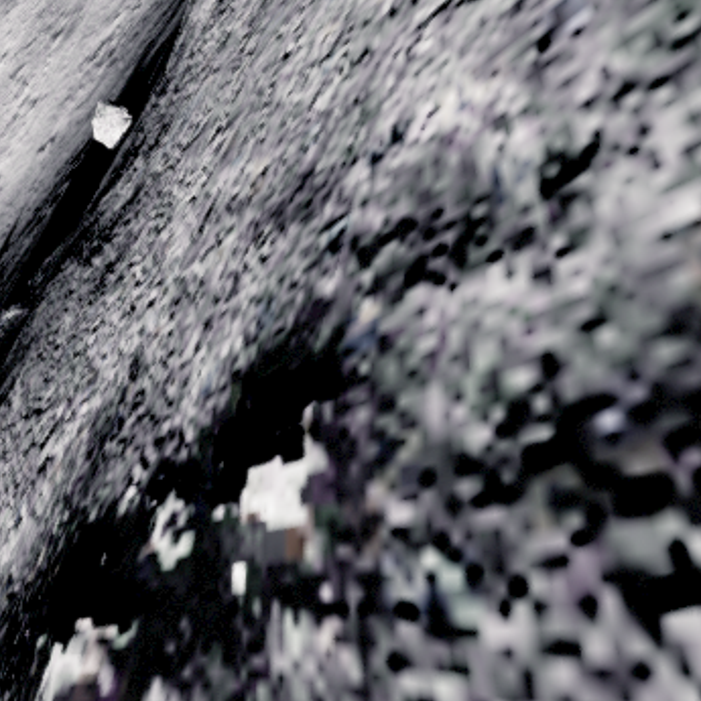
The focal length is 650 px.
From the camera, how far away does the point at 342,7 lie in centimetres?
141

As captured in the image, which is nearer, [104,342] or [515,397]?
[515,397]

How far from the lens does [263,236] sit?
4.31 ft

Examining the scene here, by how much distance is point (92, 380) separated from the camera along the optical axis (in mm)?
1829

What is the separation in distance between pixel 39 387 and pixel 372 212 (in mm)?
1690

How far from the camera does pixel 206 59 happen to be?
2.22 m

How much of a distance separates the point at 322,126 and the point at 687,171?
766 millimetres

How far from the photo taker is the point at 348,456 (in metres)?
0.88

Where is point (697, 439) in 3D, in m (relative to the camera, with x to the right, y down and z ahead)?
(0.29, 0.07, 0.63)

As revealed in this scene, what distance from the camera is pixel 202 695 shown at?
3.25 feet

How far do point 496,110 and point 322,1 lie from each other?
0.85 m

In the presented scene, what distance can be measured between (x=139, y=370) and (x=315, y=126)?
0.74 meters

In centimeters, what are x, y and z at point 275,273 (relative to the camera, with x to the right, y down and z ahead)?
(-14, -15, 120)

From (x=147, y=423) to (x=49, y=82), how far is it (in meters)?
36.3

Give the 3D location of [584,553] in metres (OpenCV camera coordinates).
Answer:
(0.20, 0.17, 0.65)

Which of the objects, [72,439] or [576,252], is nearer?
[576,252]

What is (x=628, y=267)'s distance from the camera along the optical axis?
0.73 metres

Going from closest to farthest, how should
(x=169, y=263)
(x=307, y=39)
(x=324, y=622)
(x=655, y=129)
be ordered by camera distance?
1. (x=655, y=129)
2. (x=324, y=622)
3. (x=307, y=39)
4. (x=169, y=263)

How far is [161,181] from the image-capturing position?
6.89ft

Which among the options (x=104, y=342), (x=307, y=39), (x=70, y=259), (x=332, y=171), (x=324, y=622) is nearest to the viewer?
(x=324, y=622)

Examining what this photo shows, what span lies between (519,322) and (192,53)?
2.25 metres

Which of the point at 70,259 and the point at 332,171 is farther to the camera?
the point at 70,259

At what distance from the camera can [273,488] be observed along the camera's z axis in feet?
3.26
